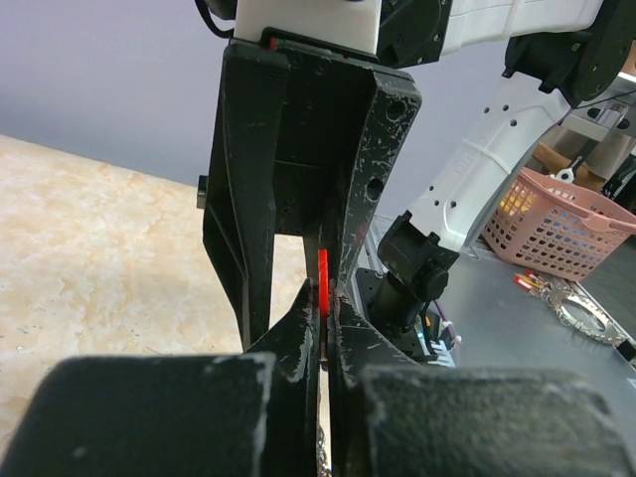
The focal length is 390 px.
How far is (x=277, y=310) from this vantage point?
488mm

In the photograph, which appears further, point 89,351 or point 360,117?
point 89,351

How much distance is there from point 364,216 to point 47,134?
2.401 ft

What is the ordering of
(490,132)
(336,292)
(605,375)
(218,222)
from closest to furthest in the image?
(336,292) → (218,222) → (490,132) → (605,375)

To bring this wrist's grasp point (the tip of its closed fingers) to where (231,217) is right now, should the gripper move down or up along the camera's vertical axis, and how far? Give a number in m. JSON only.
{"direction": "up", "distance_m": 0.029}

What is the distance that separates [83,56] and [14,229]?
325 mm

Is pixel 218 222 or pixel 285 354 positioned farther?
pixel 218 222

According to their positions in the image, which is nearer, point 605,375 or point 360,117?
point 360,117

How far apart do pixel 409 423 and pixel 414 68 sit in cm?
71.5

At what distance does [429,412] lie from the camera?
32mm

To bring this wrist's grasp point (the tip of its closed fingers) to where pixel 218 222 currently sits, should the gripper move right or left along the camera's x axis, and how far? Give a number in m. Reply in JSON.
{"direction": "left", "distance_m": 0.050}

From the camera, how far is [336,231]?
0.166 meters

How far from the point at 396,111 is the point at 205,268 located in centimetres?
40.8

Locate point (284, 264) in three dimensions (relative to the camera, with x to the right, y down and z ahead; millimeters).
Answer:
(-57, 38, 574)

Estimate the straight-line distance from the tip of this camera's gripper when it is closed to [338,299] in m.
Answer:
0.026

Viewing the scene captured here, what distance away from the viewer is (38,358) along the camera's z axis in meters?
0.336

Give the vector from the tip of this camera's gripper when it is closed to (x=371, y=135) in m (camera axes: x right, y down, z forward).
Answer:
(0.018, -0.060, 0.003)

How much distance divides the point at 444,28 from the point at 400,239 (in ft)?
0.842

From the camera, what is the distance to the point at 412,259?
1.466 feet

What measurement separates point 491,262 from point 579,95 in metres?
0.487

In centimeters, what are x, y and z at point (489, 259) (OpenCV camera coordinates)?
(35.2, 4.4, 81.8)

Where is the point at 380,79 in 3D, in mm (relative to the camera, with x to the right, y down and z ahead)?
(22, -61, 147)

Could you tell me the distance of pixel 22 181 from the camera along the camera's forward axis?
0.526 m

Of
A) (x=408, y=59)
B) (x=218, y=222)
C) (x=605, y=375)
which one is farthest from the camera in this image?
(x=605, y=375)

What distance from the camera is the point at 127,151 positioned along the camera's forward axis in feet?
2.280

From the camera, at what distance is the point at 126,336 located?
38.3 centimetres

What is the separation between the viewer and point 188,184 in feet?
2.407
